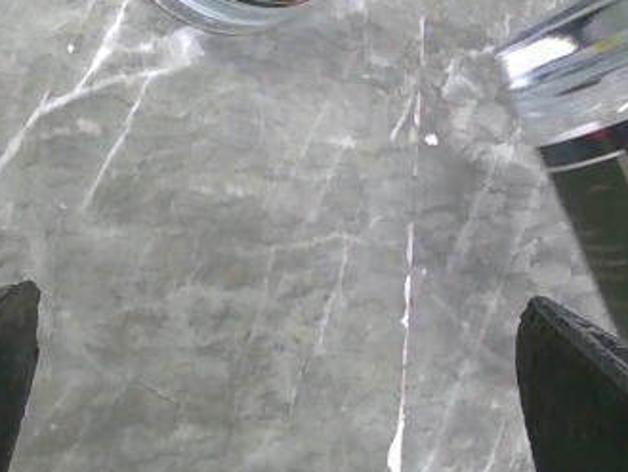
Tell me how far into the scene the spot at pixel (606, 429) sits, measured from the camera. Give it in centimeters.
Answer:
10.7
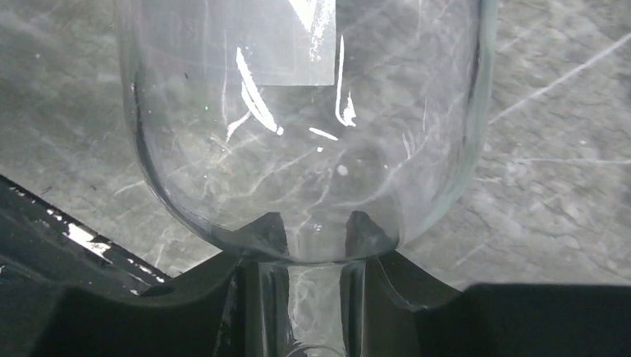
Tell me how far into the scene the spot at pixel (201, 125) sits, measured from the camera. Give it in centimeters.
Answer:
24.3
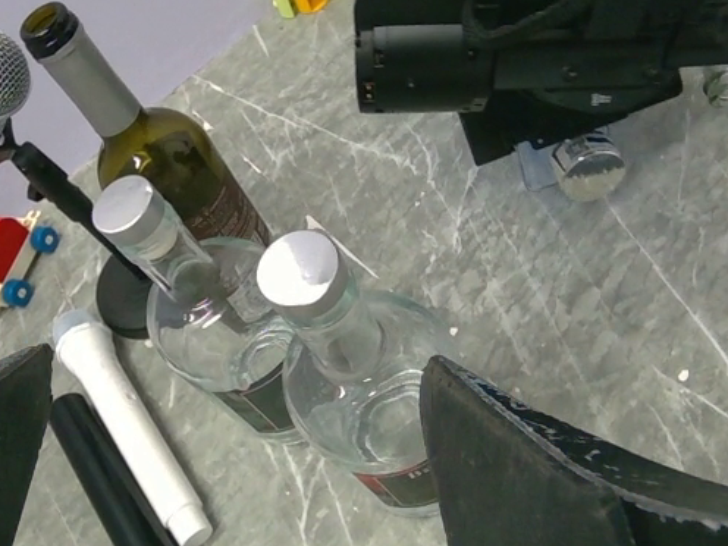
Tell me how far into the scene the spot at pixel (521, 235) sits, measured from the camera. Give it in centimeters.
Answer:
50.3
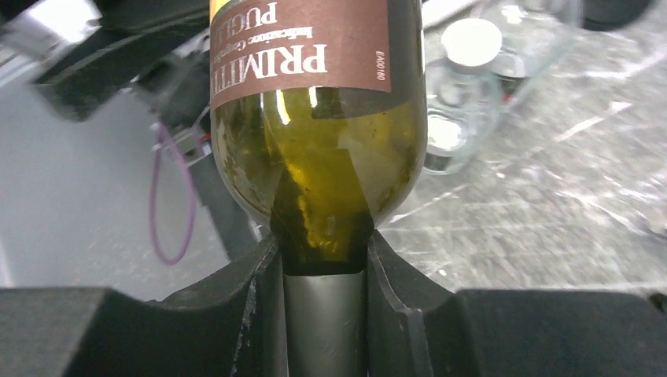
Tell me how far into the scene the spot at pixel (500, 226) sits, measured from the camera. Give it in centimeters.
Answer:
42.2
